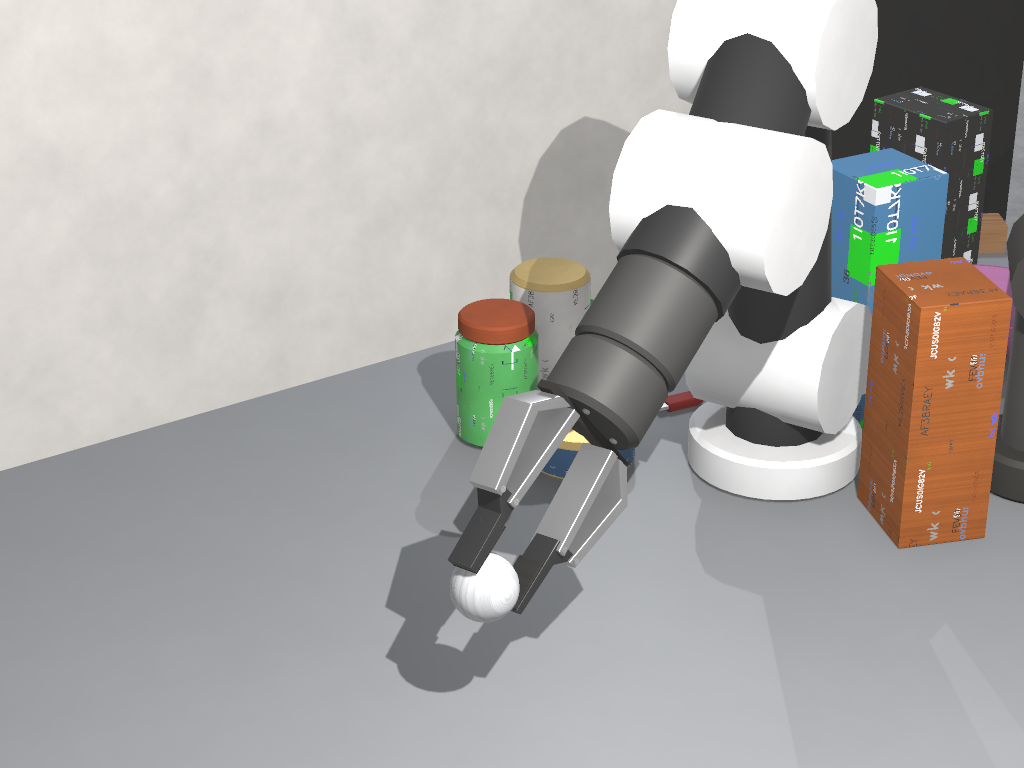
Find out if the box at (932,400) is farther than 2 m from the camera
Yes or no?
No.
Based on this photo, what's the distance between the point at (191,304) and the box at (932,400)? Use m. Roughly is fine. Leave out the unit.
0.9
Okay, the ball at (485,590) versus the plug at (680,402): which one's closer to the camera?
ball
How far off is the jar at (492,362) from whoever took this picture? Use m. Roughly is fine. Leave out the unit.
1.5
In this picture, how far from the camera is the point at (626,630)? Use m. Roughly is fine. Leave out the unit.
1.3
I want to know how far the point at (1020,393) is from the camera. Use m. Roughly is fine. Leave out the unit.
1.5
